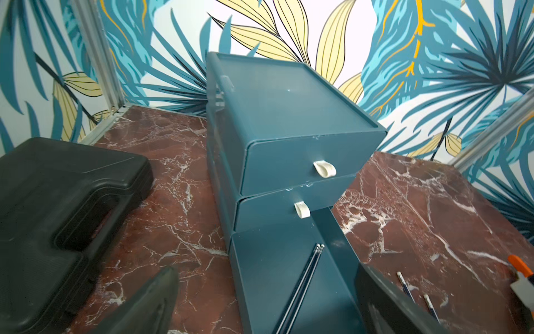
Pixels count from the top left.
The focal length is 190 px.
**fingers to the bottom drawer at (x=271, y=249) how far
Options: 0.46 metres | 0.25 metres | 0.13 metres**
0.25 metres

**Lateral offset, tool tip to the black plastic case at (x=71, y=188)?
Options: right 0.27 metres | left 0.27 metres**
left 0.27 metres

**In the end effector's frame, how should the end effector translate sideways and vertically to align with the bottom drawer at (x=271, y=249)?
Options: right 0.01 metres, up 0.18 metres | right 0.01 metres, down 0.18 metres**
right 0.01 metres, down 0.18 metres

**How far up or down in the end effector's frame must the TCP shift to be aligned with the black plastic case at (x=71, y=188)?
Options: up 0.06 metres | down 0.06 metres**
down 0.06 metres

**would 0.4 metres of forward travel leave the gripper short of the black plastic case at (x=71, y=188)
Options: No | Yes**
No

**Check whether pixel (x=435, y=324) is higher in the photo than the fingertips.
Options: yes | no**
no

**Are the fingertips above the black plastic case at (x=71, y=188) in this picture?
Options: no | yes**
no

